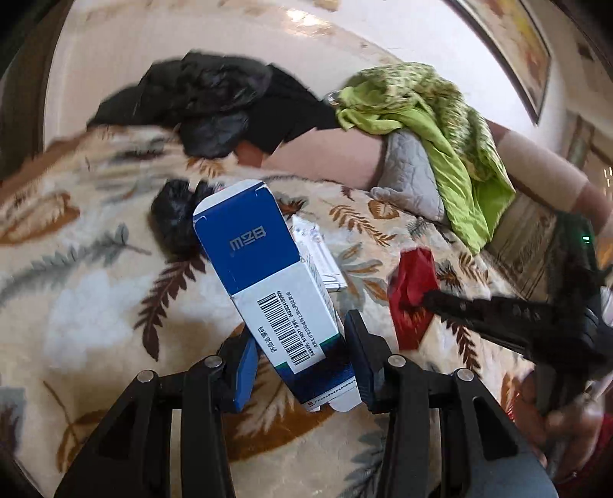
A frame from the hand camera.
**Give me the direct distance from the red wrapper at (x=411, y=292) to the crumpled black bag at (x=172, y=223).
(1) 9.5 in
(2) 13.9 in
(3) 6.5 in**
1

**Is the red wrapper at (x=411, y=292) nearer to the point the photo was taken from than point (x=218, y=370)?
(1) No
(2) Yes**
1

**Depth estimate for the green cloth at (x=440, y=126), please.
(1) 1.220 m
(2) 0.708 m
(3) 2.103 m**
2

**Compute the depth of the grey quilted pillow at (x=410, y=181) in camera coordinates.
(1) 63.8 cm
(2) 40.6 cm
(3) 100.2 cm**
1

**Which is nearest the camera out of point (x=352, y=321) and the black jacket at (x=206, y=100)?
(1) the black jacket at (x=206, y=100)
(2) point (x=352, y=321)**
2

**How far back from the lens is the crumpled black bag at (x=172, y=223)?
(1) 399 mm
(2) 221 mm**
2

